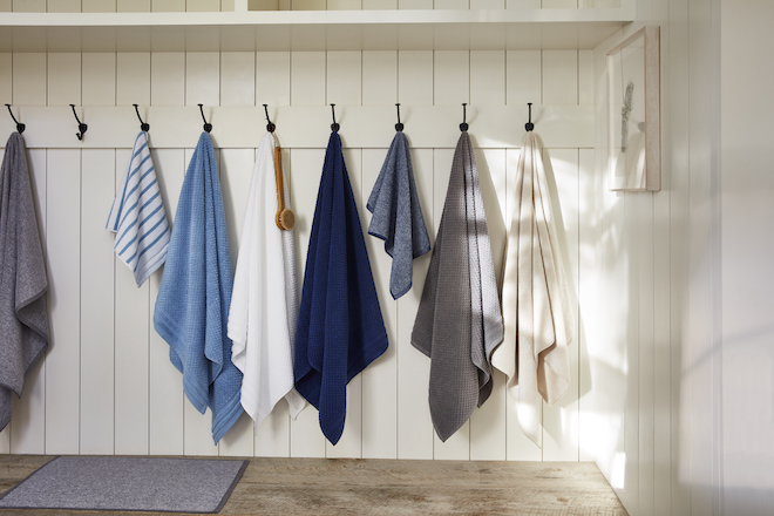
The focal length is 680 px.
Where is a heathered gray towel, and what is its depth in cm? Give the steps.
Location: (459, 303)
Edge pixels: (449, 436), (466, 131)
Size in pixels = sqrt((466 - 449)^2 + (436 - 131)^2) = 305 px
Real size: about 91.2 cm
Depth = focal length * real size / size in pixels = 680 * 91.2 / 305 = 203.3 cm
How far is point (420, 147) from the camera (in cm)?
218.1
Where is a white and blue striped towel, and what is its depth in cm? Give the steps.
Location: (140, 216)
Edge pixels: (138, 134), (141, 284)
Size in pixels = sqrt((141 - 138)^2 + (284 - 134)^2) = 150 px
Real size: about 47.4 cm
Depth = focal length * real size / size in pixels = 680 * 47.4 / 150 = 214.9 cm
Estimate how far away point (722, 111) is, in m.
1.477
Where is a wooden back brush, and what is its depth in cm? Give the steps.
Location: (282, 211)
Edge pixels: (276, 147), (286, 230)
Size in pixels = sqrt((286 - 276)^2 + (230 - 147)^2) = 84 px
Real size: about 25.7 cm
Depth = focal length * real size / size in pixels = 680 * 25.7 / 84 = 208.0 cm
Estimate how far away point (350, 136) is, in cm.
219.0
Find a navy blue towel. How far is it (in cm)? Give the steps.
Location: (335, 299)
Edge pixels: (333, 442), (338, 135)
Size in pixels = sqrt((338 - 333)^2 + (442 - 135)^2) = 307 px
Real size: about 93.6 cm
Depth = focal length * real size / size in pixels = 680 * 93.6 / 307 = 207.3 cm
